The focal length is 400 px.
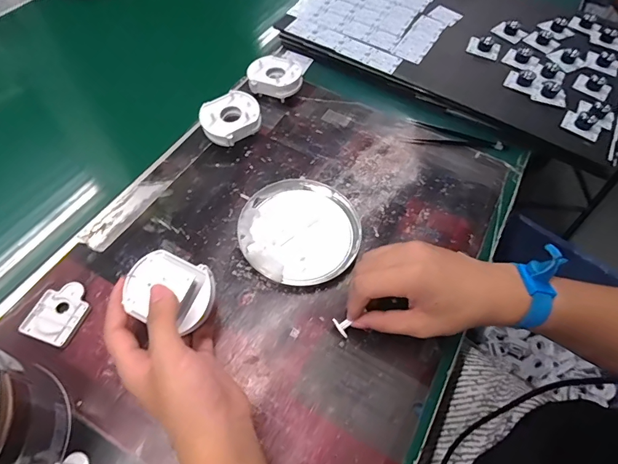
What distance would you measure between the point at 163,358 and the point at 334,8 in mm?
579

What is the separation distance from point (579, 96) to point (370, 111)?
29.2cm

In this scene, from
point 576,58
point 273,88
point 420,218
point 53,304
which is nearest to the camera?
point 53,304

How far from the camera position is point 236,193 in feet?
1.480

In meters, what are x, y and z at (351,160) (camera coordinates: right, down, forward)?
(0.053, -0.088, 0.492)

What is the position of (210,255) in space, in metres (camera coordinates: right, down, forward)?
(-0.102, 0.024, 0.407)

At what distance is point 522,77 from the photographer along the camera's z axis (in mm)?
553

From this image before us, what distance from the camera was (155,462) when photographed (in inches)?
12.19

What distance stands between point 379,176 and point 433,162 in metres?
0.076

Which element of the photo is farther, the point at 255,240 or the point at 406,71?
the point at 406,71

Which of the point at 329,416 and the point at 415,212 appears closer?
the point at 329,416

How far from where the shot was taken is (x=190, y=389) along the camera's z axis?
0.870ft

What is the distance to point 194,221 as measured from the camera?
42.7 cm

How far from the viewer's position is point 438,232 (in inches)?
17.54

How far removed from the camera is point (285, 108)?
1.742 ft

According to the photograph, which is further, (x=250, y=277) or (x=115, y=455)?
(x=250, y=277)

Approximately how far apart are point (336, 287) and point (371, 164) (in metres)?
0.173

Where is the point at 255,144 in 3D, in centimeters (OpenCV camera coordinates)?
(-6.7, -10.9, 49.1)

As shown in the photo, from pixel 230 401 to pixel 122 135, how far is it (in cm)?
87.6

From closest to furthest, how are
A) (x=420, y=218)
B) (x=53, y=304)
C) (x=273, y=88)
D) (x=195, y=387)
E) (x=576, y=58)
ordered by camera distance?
1. (x=195, y=387)
2. (x=53, y=304)
3. (x=420, y=218)
4. (x=273, y=88)
5. (x=576, y=58)

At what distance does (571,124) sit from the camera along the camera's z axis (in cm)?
51.6

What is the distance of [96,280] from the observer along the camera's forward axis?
377mm

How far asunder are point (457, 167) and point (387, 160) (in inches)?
3.46
